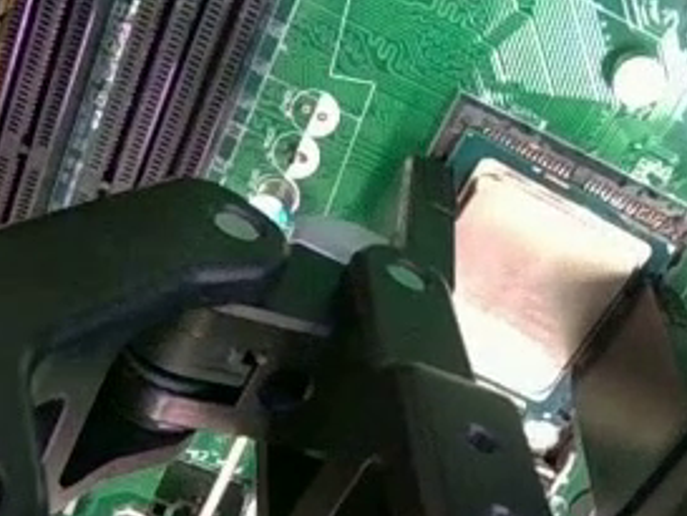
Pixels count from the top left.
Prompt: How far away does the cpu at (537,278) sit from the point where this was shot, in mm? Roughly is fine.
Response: 153 mm

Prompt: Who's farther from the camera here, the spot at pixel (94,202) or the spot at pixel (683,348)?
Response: the spot at pixel (683,348)

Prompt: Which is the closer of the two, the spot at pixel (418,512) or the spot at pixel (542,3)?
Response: the spot at pixel (418,512)

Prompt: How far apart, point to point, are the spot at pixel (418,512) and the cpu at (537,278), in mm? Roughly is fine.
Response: 80 mm

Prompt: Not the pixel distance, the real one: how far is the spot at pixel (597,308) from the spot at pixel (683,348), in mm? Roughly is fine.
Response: 21 mm

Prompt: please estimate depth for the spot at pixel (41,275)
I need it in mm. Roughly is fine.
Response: 91 mm

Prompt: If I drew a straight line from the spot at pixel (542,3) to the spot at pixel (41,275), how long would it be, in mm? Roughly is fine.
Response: 83 mm

